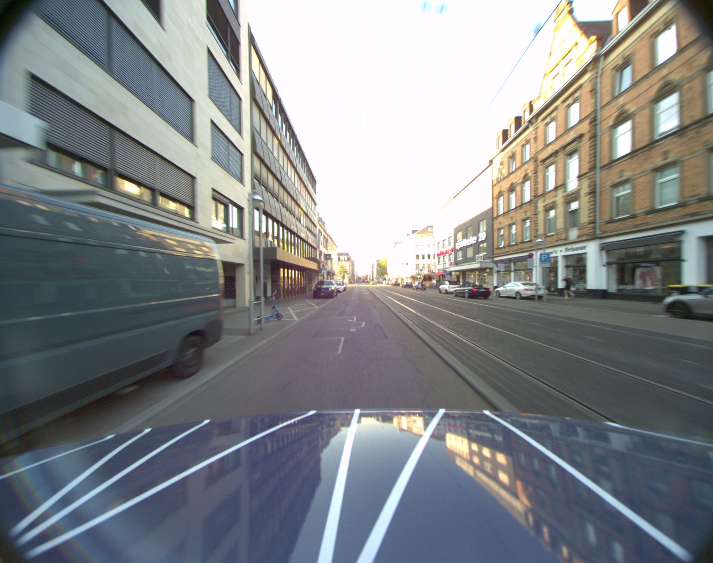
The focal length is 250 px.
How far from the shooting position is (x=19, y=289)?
2086 mm

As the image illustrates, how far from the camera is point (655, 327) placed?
8421 millimetres

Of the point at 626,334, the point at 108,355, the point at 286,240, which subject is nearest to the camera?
the point at 108,355

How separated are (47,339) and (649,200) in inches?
913

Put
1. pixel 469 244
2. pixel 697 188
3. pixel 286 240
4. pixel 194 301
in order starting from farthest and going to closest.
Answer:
pixel 469 244 → pixel 286 240 → pixel 697 188 → pixel 194 301

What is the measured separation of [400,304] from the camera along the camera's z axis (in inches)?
642

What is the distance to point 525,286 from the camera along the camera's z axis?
19028mm

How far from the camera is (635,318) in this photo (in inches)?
417

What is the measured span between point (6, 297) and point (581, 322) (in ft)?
41.1

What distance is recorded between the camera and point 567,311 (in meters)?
12.9

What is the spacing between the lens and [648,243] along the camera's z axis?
45.9 ft

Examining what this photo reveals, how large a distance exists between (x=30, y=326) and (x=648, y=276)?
921 inches

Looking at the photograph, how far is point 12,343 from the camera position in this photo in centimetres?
201

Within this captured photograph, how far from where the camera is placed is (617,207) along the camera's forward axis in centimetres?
1612

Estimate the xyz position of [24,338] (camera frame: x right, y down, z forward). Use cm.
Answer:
(-277, 45, 209)

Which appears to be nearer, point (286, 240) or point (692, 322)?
point (692, 322)

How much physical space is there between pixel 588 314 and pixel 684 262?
621 centimetres

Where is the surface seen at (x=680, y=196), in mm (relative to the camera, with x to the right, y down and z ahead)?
(16411, -4468, 12756)

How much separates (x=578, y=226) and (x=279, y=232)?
23.0 meters

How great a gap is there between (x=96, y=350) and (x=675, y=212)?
22.2 meters

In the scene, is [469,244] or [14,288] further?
[469,244]

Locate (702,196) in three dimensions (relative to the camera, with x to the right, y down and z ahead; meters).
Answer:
(16.41, -4.16, 11.91)

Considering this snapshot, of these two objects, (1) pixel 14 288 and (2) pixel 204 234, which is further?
(2) pixel 204 234
